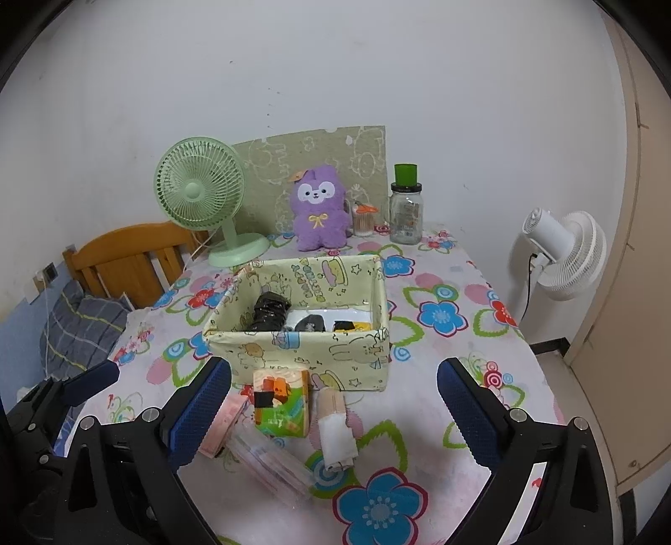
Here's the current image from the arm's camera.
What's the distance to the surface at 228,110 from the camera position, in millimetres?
Approximately 544mm.
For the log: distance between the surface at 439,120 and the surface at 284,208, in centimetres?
Somewhere around 50.4cm.
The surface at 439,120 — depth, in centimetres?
The camera is 54.1cm from the surface at 439,120.
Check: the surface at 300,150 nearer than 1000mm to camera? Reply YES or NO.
YES
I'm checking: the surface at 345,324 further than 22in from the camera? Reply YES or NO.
NO
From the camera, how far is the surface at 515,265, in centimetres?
Around 75.2cm.
